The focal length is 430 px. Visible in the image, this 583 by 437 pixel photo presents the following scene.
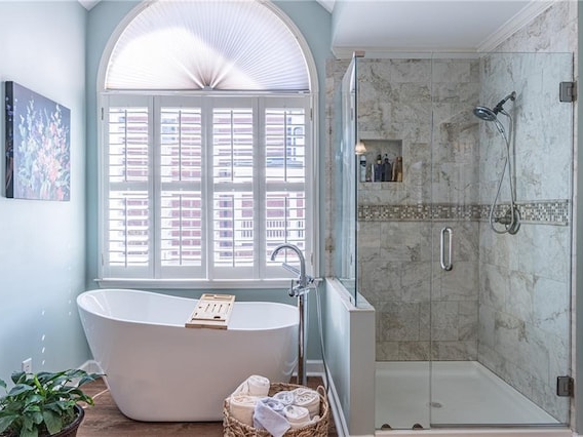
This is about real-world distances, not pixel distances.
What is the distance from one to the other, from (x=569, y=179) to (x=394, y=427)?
160 cm

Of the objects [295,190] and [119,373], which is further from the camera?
[295,190]

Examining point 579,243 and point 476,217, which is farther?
point 476,217

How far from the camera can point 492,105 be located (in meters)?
2.89

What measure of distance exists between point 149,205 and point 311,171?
4.13ft

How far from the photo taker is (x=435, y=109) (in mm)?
3002

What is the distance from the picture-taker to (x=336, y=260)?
325 centimetres

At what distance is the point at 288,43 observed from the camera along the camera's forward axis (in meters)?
3.35

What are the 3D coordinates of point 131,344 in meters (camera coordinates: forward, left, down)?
(2.34, 0.87, 0.69)

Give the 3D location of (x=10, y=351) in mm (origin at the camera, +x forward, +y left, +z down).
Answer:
(2369, 1558, 738)

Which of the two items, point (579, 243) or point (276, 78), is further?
point (276, 78)

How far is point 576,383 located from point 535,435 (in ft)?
1.13

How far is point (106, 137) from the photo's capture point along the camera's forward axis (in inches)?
129

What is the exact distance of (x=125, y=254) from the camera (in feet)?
10.7

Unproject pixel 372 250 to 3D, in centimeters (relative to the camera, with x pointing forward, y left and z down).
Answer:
(306, -57, 23)

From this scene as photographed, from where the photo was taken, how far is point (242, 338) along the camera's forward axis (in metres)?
2.39

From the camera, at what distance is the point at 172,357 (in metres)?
2.36

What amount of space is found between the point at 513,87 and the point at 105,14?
2976 millimetres

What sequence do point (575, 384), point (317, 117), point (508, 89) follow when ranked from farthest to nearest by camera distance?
point (317, 117), point (508, 89), point (575, 384)

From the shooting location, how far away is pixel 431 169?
9.94 feet

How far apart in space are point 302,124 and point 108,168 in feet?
4.97

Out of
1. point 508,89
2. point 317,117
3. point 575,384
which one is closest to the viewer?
point 575,384

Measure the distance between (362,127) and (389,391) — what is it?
1.72 meters
